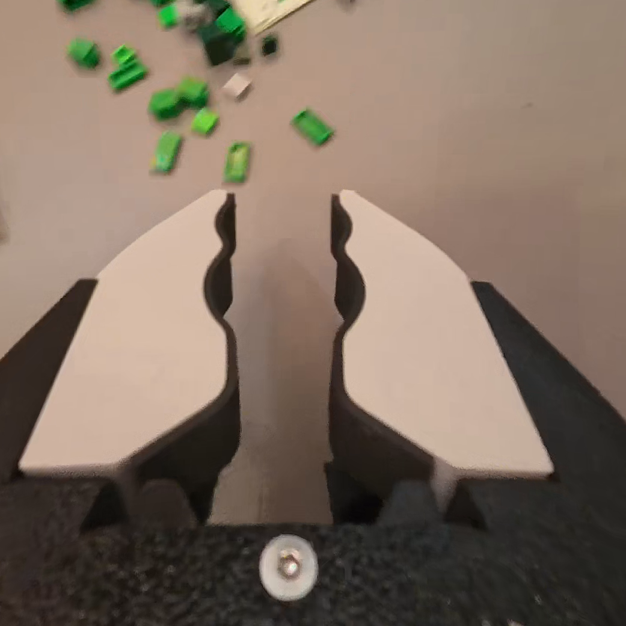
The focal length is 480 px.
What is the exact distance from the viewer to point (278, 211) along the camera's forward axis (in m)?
0.177

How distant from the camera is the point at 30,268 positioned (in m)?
0.173

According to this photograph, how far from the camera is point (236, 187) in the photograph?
0.585ft

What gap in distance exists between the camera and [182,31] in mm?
188

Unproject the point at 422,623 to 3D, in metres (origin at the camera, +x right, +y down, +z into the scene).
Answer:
(0.010, 0.028, 0.053)

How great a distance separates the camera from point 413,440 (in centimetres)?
7.1

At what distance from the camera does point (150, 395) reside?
0.241 feet

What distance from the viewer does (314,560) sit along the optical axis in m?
0.056

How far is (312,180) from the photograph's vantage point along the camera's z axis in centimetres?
17.9

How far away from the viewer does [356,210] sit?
0.115 m
